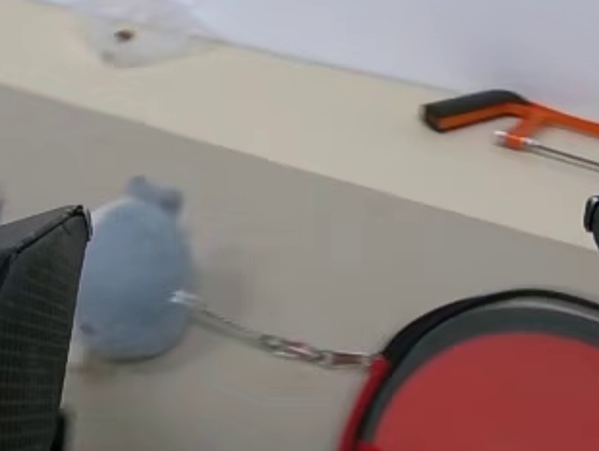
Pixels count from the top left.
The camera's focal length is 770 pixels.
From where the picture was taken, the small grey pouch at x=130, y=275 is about 392mm away.
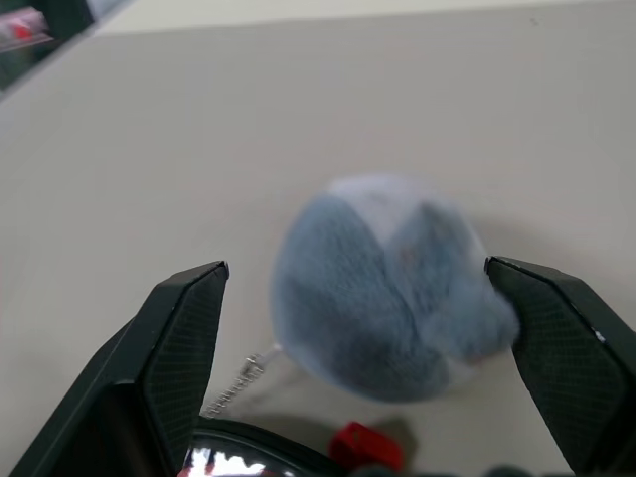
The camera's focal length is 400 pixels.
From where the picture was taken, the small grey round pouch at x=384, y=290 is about 94mm away.
